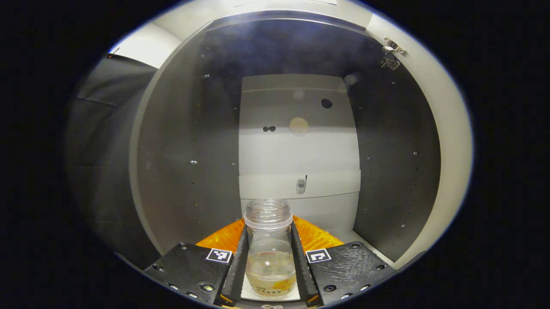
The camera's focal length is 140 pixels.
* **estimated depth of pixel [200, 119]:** 17 cm.
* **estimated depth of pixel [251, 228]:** 9 cm.
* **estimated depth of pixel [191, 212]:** 14 cm.
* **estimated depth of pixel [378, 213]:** 22 cm.
